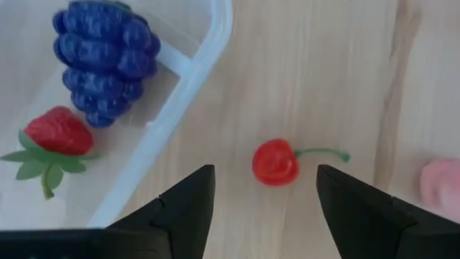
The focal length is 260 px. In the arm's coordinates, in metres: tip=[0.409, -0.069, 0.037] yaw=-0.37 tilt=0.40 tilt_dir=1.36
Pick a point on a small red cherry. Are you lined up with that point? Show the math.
Small red cherry: pixel (274, 163)
Spot straight below the gripper: (267, 172)
Gap right in the image ≈ 0.004 m
Gap up in the image ≈ 0.005 m
Image right, in the arm's axes = (cos(yaw), sin(yaw)) = (cos(-0.37), sin(-0.37)) = (0.932, -0.362)
Image up, in the arm's axes = (-sin(yaw), cos(yaw)) = (0.362, 0.932)
Move = gap right × image right + gap up × image up = 0.004 × (0.932, -0.362) + 0.005 × (0.362, 0.932) = (0.006, 0.003) m
Target = tip + move = (0.409, -0.069) + (0.006, 0.003) = (0.415, -0.066) m
Length of the move = √(0.006² + 0.003²) = 0.007 m
Lined up (within 0.02 m)? 0.007 < 0.02, so yes
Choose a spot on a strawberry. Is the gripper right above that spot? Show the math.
Strawberry: pixel (58, 133)
Spot straight below the gripper: (267, 172)
Gap right in the image ≈ -0.113 m
Gap up in the image ≈ 0.021 m
Image right, in the arm's axes = (cos(yaw), sin(yaw)) = (cos(-0.37), sin(-0.37)) = (0.932, -0.362)
Image up, in the arm's axes = (-sin(yaw), cos(yaw)) = (0.362, 0.932)
Move = gap right × image right + gap up × image up = -0.113 × (0.932, -0.362) + 0.021 × (0.362, 0.932) = (-0.098, 0.060) m
Target = tip + move = (0.409, -0.069) + (-0.098, 0.060) = (0.311, -0.009) m
Length of the move = √((-0.098)² + 0.060²) = 0.115 m
Lined up (within 0.02 m)? 0.115 ≥ 0.02, so no
